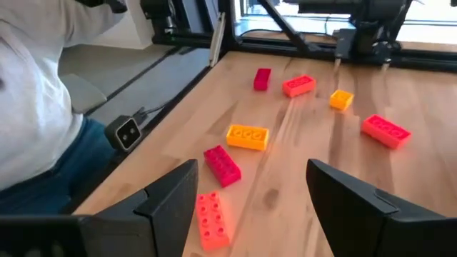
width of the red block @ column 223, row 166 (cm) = 3.4
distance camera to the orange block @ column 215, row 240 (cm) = 26.1
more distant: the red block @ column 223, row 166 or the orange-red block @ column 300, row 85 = orange-red block
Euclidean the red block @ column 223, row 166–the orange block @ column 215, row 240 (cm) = 10.5
